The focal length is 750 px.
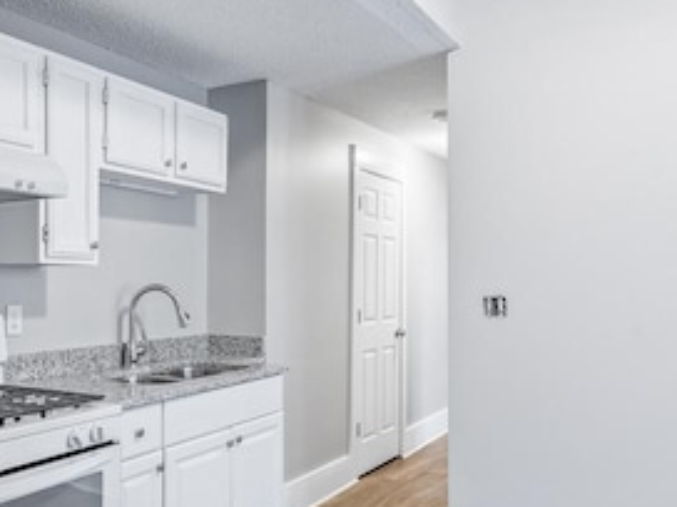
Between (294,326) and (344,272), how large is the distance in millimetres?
765

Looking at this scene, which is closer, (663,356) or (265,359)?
(663,356)

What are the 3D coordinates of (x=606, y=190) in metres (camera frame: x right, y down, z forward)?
(1.06, -0.25, 3.32)

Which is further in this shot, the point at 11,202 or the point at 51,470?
the point at 11,202

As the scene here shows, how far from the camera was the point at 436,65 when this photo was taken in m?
3.93

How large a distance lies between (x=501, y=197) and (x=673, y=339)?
0.88m

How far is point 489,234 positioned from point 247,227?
4.01ft

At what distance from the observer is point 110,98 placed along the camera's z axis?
2980mm

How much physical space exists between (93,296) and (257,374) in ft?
2.68

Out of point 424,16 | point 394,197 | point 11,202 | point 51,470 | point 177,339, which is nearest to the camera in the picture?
point 51,470

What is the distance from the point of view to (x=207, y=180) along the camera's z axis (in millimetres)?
3621

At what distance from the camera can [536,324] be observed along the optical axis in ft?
11.2

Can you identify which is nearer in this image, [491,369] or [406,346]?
[491,369]

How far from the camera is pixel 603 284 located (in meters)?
3.31

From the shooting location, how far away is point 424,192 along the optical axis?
6.38 metres

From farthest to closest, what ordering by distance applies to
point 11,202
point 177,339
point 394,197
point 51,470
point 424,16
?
point 394,197
point 177,339
point 424,16
point 11,202
point 51,470

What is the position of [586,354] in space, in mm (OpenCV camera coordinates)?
(991, 421, 3326)

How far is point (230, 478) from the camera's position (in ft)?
10.2

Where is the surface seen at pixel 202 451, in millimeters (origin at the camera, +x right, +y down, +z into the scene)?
(-547, 791, 2939)

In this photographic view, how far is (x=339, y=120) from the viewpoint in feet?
16.0

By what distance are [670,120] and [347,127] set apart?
2.16 meters

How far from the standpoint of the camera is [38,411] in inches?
83.1

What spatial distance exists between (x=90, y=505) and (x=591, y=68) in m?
2.61
